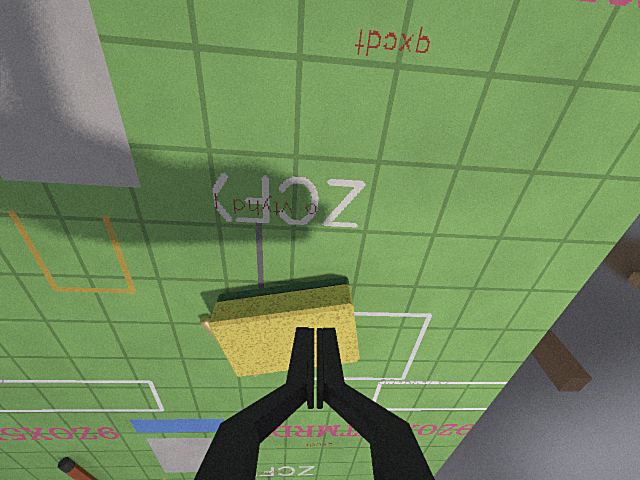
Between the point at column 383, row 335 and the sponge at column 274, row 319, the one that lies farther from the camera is the point at column 383, row 335.
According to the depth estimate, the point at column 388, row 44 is 11.8 centimetres from the camera.
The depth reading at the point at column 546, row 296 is 20.4 centimetres.
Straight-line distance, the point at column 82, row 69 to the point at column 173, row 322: 15.3 centimetres.
